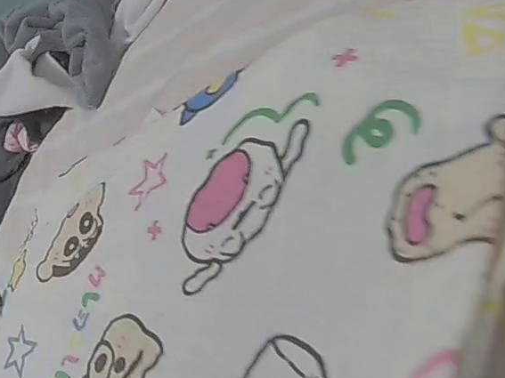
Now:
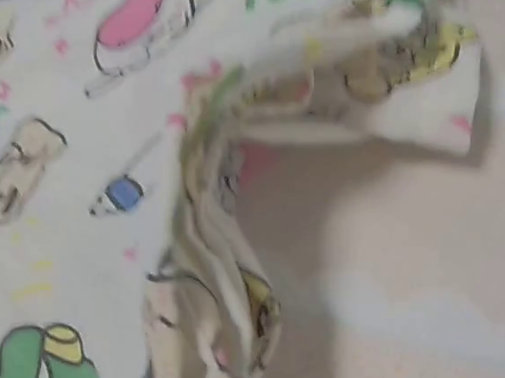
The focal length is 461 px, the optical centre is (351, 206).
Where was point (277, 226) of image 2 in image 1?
hidden
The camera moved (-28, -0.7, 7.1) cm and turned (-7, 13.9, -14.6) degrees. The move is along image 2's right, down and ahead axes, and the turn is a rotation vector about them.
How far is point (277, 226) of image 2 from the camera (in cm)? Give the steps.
Same point in image 1: hidden, so can't triangulate
Estimated depth ≈ 14.3 cm
